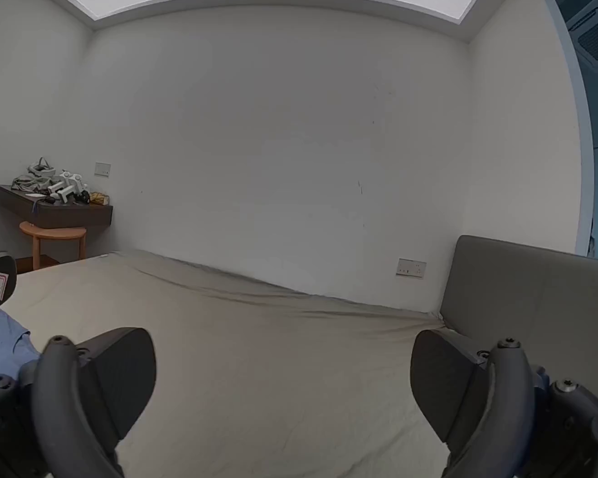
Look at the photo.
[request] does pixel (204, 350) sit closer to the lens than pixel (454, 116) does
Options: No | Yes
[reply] Yes
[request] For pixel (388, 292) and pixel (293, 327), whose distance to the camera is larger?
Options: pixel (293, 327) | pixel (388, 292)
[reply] pixel (388, 292)
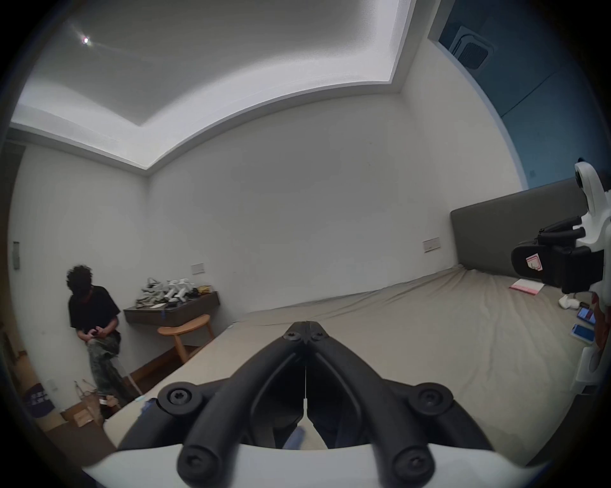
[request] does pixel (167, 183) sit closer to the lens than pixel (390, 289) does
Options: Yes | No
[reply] No
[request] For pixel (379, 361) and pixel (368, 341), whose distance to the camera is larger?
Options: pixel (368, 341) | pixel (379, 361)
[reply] pixel (368, 341)
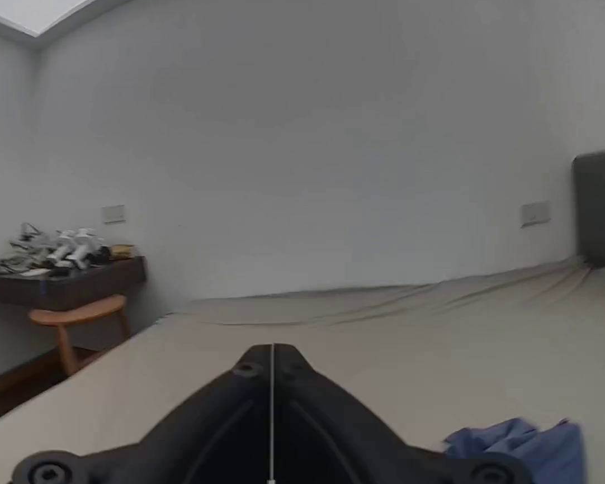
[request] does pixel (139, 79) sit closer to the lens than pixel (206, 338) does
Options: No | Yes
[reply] No
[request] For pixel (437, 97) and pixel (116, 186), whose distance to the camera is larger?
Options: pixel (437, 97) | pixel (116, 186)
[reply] pixel (116, 186)
